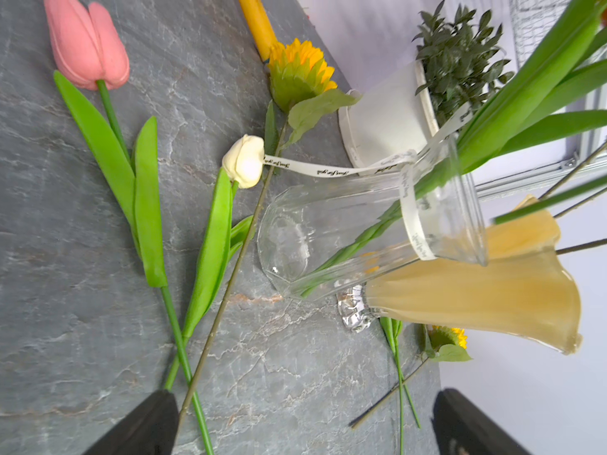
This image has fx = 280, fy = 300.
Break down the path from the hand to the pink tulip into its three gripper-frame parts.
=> Shift 11.9 cm left, 10.6 cm up and 12.4 cm forward.
